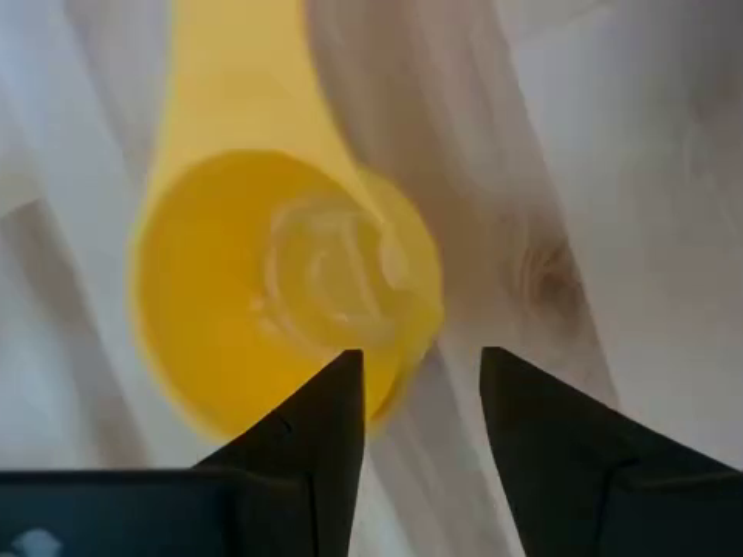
### Tell me whether the jaws would still fall short of the yellow measuring cup at (285, 260) once pushed 3 centimeters along their axis. (Y/N)
Y

### How far across, left or right, is the yellow measuring cup at (285, 260) from the jaws?
3.7 centimeters to the left

